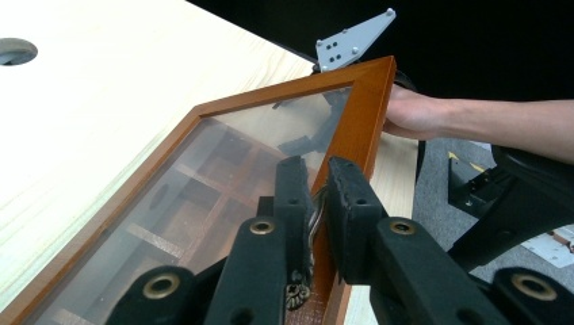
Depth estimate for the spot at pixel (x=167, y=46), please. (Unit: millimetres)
The camera is 417 millimetres from the spot at pixel (x=167, y=46).
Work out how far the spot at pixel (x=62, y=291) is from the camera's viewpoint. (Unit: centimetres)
20.1 centimetres.
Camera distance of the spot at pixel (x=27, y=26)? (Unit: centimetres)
Close to 36.4 centimetres.
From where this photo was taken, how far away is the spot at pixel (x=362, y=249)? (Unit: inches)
3.1 inches, roughly.
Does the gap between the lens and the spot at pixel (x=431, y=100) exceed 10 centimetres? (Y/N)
Y.
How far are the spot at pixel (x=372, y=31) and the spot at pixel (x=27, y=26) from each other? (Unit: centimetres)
Looks like 41.6 centimetres.
